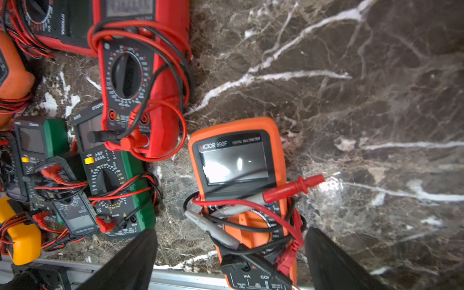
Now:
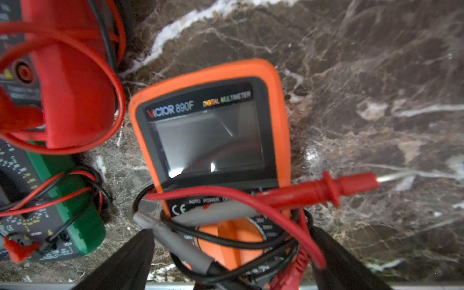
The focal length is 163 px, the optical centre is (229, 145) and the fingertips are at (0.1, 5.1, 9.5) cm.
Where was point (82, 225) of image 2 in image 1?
[144, 212]
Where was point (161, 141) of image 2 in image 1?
[205, 163]
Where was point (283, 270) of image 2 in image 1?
[283, 251]
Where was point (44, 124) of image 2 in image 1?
[147, 144]
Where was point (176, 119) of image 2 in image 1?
[216, 151]
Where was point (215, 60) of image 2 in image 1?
[240, 109]
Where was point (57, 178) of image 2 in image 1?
[136, 178]
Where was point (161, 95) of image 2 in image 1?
[208, 137]
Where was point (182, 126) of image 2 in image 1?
[219, 155]
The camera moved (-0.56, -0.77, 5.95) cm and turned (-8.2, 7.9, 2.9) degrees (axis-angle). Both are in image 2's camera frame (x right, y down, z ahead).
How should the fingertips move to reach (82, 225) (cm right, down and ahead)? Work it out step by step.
In image 1: (144, 212)
Lens distortion: small
Without the rotation = (144, 212) rotated by (8.2, -7.9, -2.9) degrees = (122, 195)
Parallax in x = 122 − 82 = 40 px
Pixels from centre = 122 − 229 = -107 px
Depth = (focal length × move right − pixels from centre × move ahead) ÷ parallax = (163 × (-0.56) − (-107) × 5.95) ÷ 40 = (-91.28 − (-636.65)) ÷ 40 = 545.37 ÷ 40 = 13.6 cm
Right of the camera ≈ -12.4 cm
Down from the camera ≈ 6.3 cm
From the fingertips = (right, down, depth) − fingertips = (-12.4, 6.3, 13.6) − (0.1, 5.1, 9.5) = (-12.5, 1.2, 4.1) cm
Between the fingers? no
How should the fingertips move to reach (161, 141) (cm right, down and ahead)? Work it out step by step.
In image 1: (205, 163)
Lens distortion: small
Without the rotation = (205, 163) rotated by (8.2, -7.9, -2.9) degrees = (182, 142)
Parallax in x = 182 − 161 = 21 px
Pixels from centre = 182 − 229 = -47 px
Depth = (focal length × move right − pixels from centre × move ahead) ÷ parallax = (163 × (-0.56) − (-47) × 5.95) ÷ 21 = (-91.28 − (-279.65)) ÷ 21 = 188.37 ÷ 21 = 9.0 cm
Right of the camera = (x − centre x) × depth ÷ focal length = (161 − 229) × 9.0 ÷ 163 = -3.8 cm
Down from the camera = (y − centre y) × depth ÷ focal length = (141 − 145) × 9.0 ÷ 163 = -0.2 cm
From the fingertips = (right, down, depth) − fingertips = (-3.8, -0.2, 9.0) − (0.1, 5.1, 9.5) = (-3.9, -5.3, -0.5) cm
Between the fingers? no
